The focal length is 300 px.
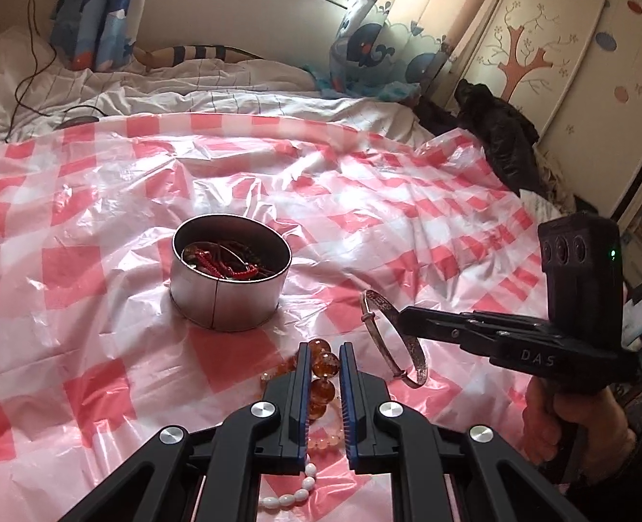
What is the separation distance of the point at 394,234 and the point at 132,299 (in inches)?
12.12

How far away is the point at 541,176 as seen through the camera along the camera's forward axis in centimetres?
89.9

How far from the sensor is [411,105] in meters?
1.096

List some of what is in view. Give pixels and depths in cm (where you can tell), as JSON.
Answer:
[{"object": "round metal tin", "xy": [229, 279]}, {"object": "white bead strand", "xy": [289, 498]}, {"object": "red-and-white checked plastic sheet", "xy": [81, 348], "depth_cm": 15.1}, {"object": "amber bead bracelet", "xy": [323, 387]}, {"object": "black cable", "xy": [34, 59]}, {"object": "bangle", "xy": [388, 343]}]

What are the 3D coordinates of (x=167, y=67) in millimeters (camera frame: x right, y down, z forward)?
(-440, -565, 642)

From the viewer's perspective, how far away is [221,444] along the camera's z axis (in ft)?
0.202

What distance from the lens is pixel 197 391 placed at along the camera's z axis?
0.172m

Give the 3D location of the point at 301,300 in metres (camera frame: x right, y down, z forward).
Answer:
(-0.018, 0.035, 0.266)

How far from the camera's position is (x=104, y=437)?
120 millimetres

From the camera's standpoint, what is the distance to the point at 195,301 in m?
0.202

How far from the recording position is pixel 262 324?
0.762ft

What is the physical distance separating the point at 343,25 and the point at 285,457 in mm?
1175

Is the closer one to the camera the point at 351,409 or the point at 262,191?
the point at 351,409

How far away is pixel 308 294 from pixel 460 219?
0.418 metres

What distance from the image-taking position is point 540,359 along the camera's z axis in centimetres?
11.9

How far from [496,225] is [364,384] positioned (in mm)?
691

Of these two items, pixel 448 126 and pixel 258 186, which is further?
pixel 448 126
